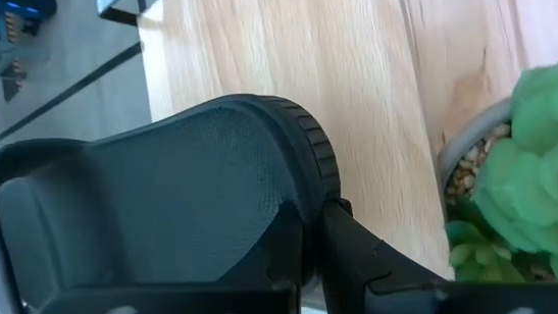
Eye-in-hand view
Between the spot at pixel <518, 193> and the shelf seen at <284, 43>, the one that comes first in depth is the spot at pixel <518, 193>.
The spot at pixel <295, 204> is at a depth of 0.104 meters.
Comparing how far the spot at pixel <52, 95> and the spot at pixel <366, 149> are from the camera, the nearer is the spot at pixel <366, 149>.
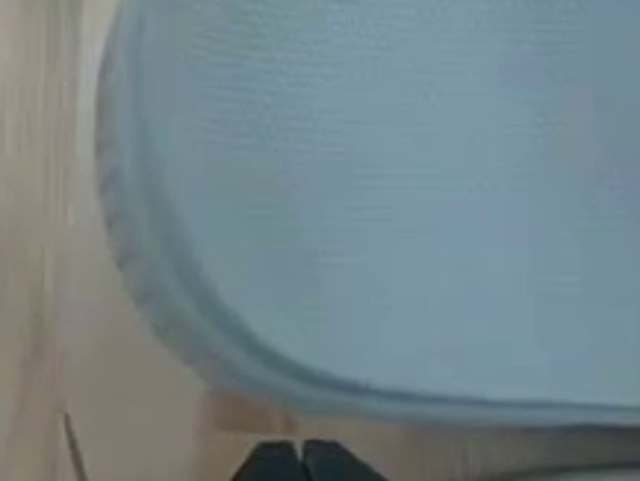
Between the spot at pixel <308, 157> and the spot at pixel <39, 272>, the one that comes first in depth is the spot at pixel <308, 157>.
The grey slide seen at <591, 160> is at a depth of 0.142 meters.
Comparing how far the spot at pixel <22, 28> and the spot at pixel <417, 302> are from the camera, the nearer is the spot at pixel <417, 302>.
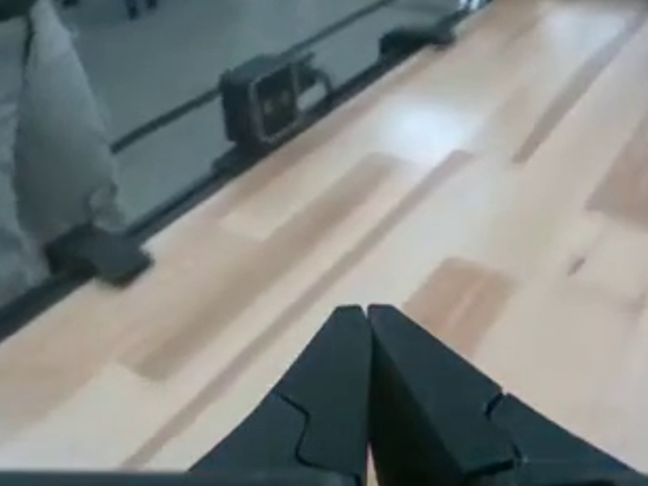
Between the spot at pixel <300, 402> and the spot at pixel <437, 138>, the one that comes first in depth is the spot at pixel <300, 402>.
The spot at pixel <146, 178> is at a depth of 2.171 meters.
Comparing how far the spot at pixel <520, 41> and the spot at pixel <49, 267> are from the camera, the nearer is the spot at pixel <49, 267>.
